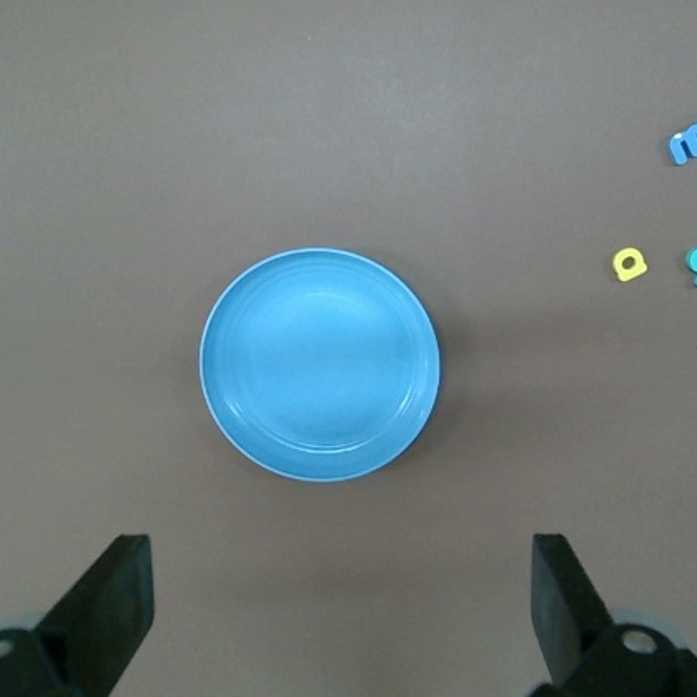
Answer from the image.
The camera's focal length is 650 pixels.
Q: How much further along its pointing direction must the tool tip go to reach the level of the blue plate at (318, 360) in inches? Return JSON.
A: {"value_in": 15.0}
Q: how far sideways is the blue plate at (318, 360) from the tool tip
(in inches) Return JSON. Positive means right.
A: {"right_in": -1.8}
